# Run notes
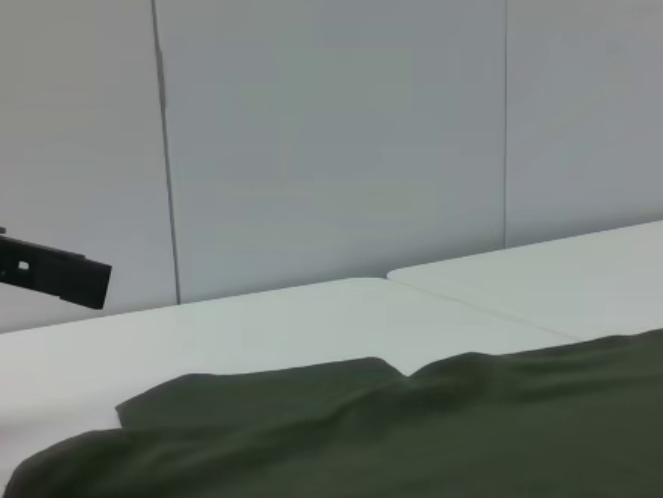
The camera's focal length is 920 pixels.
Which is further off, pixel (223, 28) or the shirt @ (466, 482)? Pixel (223, 28)
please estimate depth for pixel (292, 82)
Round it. Approx. 0.87 m
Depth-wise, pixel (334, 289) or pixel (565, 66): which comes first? Pixel (334, 289)
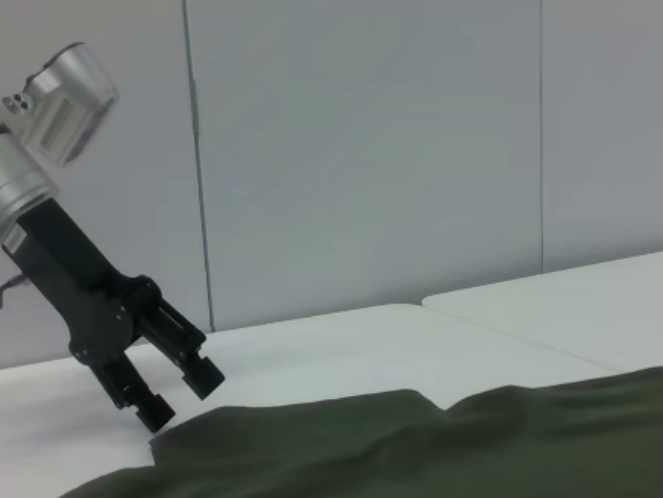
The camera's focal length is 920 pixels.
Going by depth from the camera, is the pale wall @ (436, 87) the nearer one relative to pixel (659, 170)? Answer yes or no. Yes
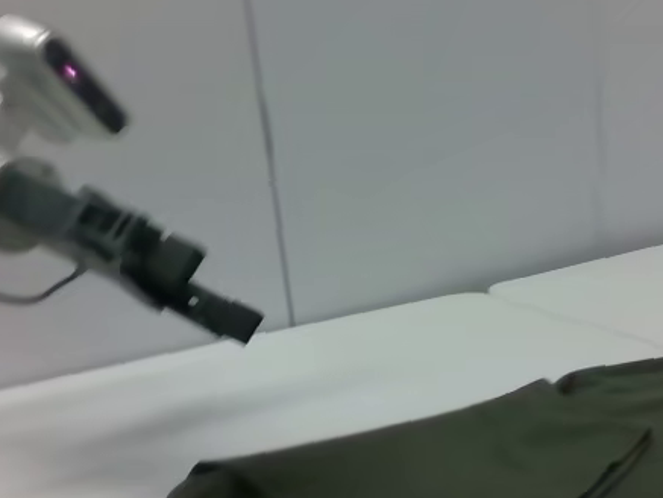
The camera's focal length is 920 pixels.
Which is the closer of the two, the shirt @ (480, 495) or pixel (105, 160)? The shirt @ (480, 495)
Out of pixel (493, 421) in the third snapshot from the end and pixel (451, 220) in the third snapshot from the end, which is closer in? Pixel (493, 421) in the third snapshot from the end
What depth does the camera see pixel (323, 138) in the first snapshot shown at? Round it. Approx. 0.90 m
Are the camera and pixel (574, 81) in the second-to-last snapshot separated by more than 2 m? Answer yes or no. No
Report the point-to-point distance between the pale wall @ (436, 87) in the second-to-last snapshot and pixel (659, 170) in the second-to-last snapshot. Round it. Approx. 0.33 m
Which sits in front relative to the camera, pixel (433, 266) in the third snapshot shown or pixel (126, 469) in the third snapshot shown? Pixel (126, 469) in the third snapshot shown
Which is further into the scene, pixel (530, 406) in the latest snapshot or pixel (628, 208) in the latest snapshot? Pixel (628, 208) in the latest snapshot
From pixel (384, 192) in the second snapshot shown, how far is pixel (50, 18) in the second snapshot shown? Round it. Approx. 0.35 m
